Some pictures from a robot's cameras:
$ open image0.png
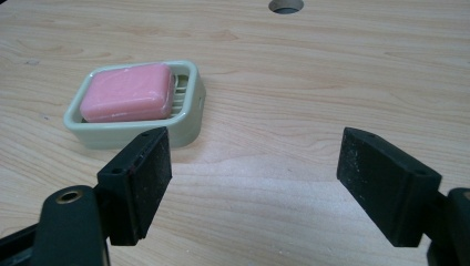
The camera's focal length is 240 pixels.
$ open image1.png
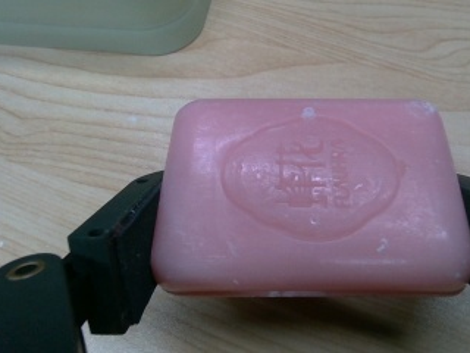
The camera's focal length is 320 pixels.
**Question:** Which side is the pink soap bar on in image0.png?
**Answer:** Left

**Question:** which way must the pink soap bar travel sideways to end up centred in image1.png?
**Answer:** Left

